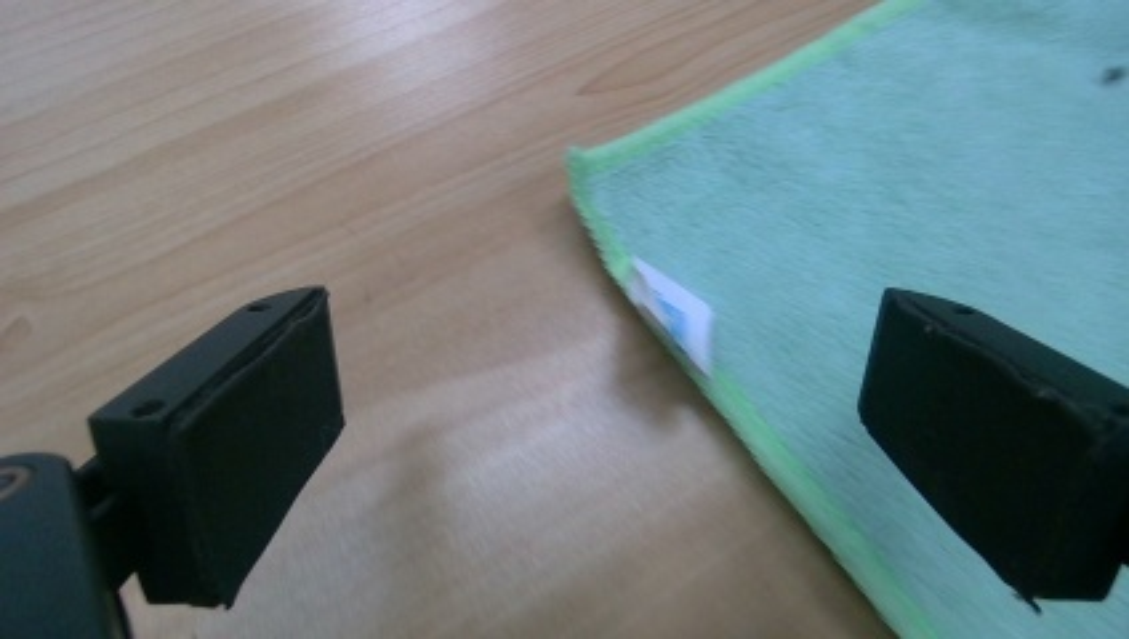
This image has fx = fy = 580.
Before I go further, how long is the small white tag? 0.025 m
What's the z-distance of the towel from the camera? 0.157 m
